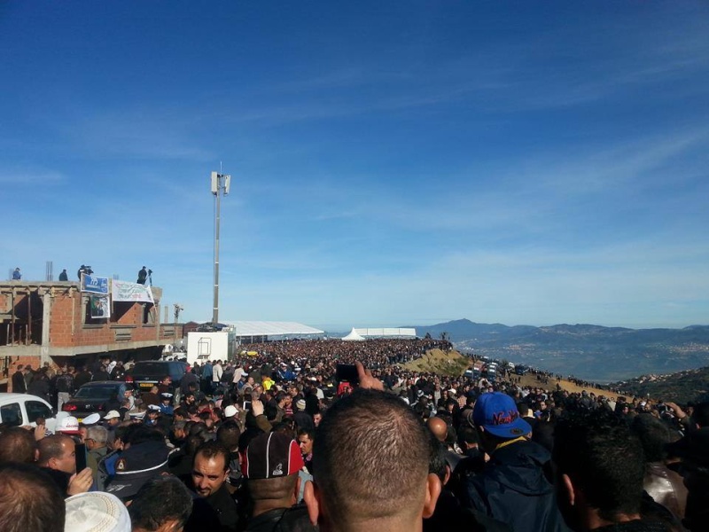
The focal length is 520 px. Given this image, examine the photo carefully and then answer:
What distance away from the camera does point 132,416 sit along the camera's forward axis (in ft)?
33.7

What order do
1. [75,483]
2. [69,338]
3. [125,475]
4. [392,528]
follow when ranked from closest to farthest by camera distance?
[392,528] → [75,483] → [125,475] → [69,338]

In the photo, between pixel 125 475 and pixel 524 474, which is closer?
pixel 524 474

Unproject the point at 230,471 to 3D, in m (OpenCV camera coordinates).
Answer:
(-1.29, 2.15, 5.39)

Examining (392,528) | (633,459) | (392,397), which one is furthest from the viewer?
(633,459)

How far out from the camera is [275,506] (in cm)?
283

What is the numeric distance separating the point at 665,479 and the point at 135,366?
16800 millimetres

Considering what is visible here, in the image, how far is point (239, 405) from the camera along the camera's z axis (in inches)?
457

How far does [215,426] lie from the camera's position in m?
8.02

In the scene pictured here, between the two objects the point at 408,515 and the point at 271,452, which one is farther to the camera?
the point at 271,452

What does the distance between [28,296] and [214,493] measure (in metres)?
22.8

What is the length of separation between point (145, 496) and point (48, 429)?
19.7 feet

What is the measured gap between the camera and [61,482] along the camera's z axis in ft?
12.8

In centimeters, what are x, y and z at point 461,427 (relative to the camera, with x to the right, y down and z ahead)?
(130, 197, 627)

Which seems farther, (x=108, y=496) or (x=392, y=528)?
(x=108, y=496)

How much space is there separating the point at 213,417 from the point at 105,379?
10186mm

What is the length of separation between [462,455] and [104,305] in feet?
79.2

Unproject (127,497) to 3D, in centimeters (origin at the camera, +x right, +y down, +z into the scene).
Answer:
(-169, 173, 384)

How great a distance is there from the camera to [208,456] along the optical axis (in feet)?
12.6

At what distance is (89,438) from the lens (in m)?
6.52

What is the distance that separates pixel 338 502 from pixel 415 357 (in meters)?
48.5

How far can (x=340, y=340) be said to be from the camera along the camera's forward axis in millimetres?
63938

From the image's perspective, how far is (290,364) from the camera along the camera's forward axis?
27.2 m
